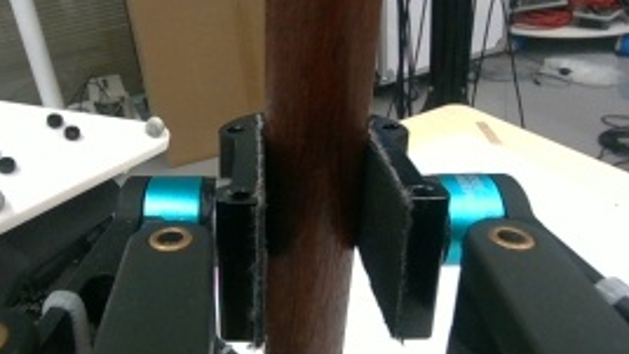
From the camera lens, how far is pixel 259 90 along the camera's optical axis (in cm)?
197.4

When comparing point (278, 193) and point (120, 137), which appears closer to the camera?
point (278, 193)

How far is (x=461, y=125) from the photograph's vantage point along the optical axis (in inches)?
27.62

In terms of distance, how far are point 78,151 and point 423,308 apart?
10.6cm

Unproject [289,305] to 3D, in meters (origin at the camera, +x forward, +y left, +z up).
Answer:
(0.113, 0.006, -0.028)

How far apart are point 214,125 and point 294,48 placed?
76.24 inches

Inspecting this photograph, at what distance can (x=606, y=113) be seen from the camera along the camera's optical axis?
2154 mm

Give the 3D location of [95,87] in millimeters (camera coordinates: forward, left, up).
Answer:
(2215, 1006, 406)

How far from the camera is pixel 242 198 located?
7.8cm

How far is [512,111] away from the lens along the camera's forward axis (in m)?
2.237

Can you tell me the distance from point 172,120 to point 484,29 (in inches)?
60.82

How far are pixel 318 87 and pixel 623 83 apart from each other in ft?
8.856

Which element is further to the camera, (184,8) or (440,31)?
(184,8)

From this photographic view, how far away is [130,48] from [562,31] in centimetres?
215.3

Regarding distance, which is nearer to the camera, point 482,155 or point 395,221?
point 395,221

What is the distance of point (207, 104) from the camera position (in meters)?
1.928

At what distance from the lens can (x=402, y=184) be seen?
0.083m

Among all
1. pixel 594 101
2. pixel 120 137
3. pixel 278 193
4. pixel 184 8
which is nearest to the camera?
pixel 278 193

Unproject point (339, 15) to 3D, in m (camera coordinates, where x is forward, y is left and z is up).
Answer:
(0.082, -0.004, 0.026)

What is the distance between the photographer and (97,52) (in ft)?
7.631

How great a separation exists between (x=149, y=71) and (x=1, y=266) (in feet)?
5.900

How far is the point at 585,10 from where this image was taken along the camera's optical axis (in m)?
2.693

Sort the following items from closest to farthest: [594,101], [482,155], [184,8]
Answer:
[482,155], [184,8], [594,101]
